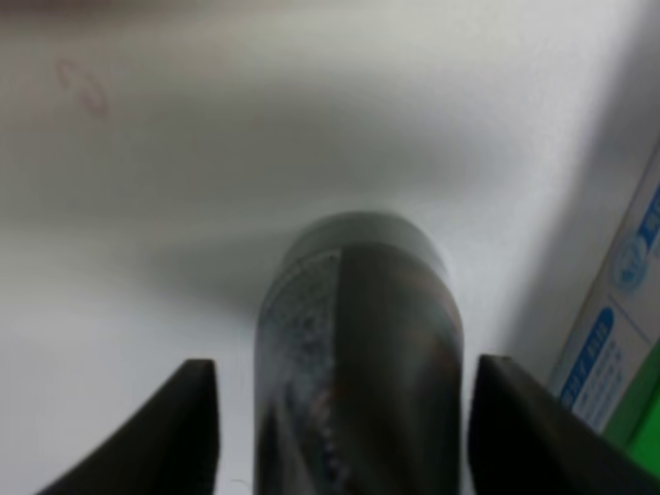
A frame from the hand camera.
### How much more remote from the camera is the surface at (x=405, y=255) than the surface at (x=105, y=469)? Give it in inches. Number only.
3.0

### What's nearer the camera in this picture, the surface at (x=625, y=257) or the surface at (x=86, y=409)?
surface at (x=625, y=257)

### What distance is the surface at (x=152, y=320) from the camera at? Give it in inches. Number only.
6.8

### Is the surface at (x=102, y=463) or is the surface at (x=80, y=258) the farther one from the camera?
surface at (x=80, y=258)

